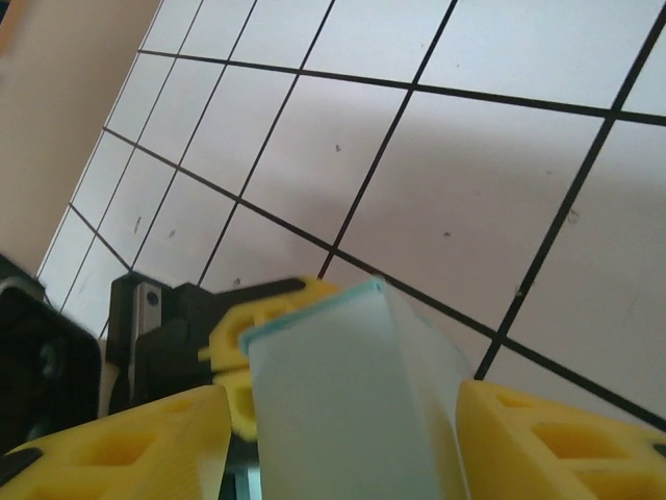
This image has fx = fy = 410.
**Depth-wise, which is further back, the paper box at (343, 406) or point (246, 317)?**
point (246, 317)

**What's the distance from my viewpoint to point (394, 307)? Roughly is fine. Don't use digits.**
nine centimetres

**what's the real distance the paper box at (343, 406) to point (321, 121)
Roughly is fine. Don't use digits.**
twenty-one centimetres

**So how far away from us is point (87, 451) in this picture? Roughly is fine. Don't use digits.**
seven centimetres

**How far apart are point (87, 451) and point (629, 117) in real space, point to point? Roughly is fine. Don't use digits.**
twenty centimetres

**Which one is deeper in the image, point (169, 273) or point (30, 340)?**
point (169, 273)

